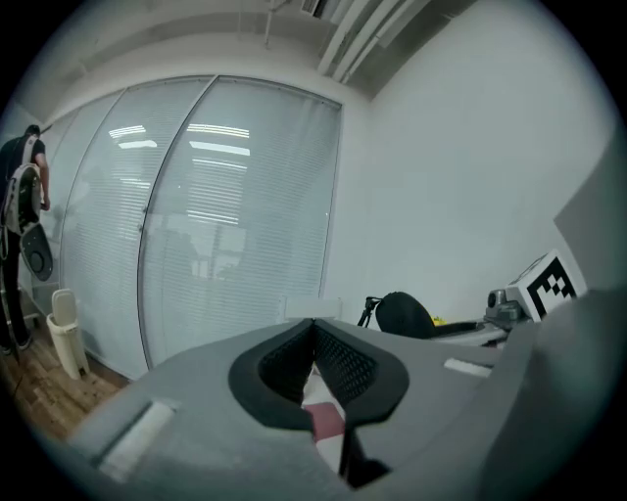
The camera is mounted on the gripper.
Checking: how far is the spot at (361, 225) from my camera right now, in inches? 36.8 inches
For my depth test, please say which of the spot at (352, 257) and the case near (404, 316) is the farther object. the spot at (352, 257)
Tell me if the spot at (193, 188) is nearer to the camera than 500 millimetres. nope
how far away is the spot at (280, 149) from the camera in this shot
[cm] 81.1 centimetres
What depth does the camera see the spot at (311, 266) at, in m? 0.853 metres
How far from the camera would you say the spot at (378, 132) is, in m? 0.907 metres
